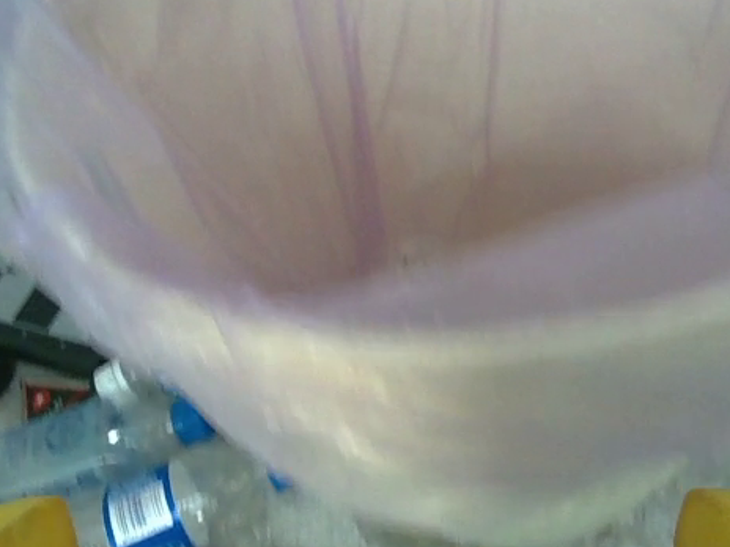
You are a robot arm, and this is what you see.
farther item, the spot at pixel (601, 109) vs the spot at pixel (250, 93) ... the spot at pixel (601, 109)
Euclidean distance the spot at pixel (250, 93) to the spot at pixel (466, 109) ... 5.2 in
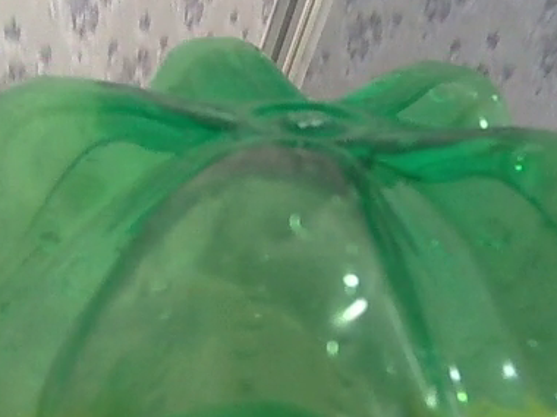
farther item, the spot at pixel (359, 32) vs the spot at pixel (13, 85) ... the spot at pixel (359, 32)
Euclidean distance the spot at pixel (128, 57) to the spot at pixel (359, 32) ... 9.7 in
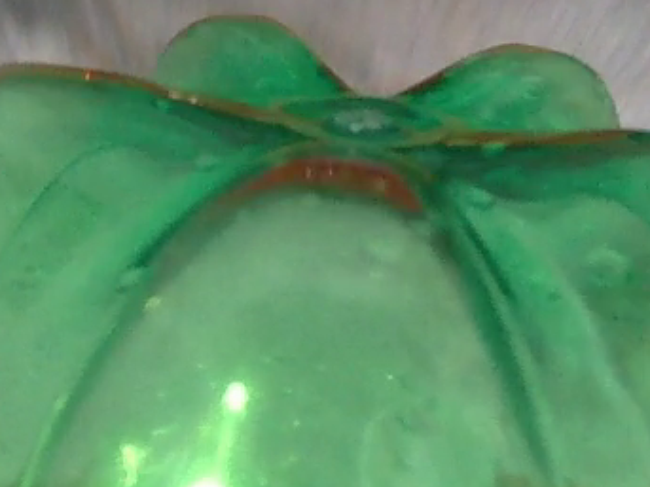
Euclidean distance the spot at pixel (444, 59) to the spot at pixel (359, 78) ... 0.9 in
